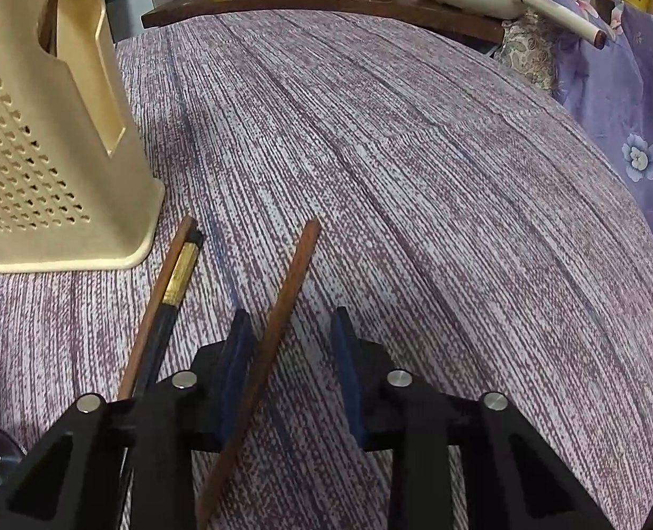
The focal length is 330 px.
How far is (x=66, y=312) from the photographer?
123 millimetres

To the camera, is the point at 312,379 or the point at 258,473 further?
the point at 312,379

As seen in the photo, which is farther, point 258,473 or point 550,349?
point 550,349

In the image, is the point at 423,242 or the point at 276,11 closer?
the point at 423,242

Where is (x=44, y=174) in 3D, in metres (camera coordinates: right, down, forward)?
(-0.105, -0.032, 0.085)

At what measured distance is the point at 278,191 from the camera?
0.170 m

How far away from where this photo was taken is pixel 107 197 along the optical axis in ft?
0.361

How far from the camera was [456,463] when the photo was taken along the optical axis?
0.101 metres

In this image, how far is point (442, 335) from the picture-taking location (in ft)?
0.424

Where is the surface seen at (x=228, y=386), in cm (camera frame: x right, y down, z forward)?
(-2.5, 3.3, 8.1)

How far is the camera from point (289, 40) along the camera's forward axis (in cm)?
29.8

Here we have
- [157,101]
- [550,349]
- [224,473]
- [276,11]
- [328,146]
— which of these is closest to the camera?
[224,473]

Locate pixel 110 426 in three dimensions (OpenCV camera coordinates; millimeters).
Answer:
(-52, 43, 61)

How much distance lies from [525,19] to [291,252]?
2.242 feet

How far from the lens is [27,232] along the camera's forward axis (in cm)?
10.8

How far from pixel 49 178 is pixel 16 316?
9.6 cm

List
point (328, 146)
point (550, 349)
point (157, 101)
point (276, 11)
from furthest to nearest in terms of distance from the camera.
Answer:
point (276, 11) > point (157, 101) > point (328, 146) > point (550, 349)

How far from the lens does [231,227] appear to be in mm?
156

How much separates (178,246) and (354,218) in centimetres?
8.6

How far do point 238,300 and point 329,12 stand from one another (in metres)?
0.450

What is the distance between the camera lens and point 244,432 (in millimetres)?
106

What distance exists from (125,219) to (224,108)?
131 mm

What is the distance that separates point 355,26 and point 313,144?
10.78 inches
